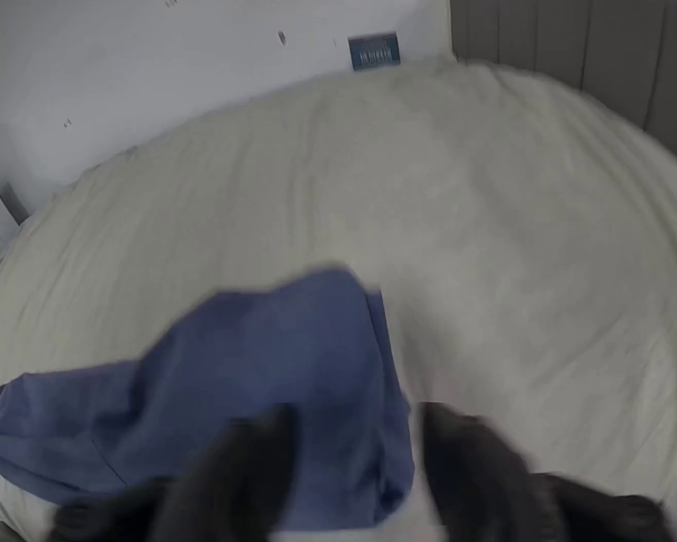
In this photo, of point (512, 272) and point (303, 130), the more distant one is point (303, 130).
The 3D distance between point (476, 132) and point (355, 125) comes to 18 cm.
Point (303, 130) and point (477, 415) sit about 47 cm from each other.
The distance from the camera to point (355, 125) is 43 cm.
The distance separating point (445, 238) and point (504, 223) is roughly 6 cm.
In this image, the depth of point (477, 415) is roughly 15 cm.
Comparing point (476, 132) and point (504, 223), the more distant object is point (476, 132).
Along the camera's viewing axis, point (445, 238) is 24 cm out.
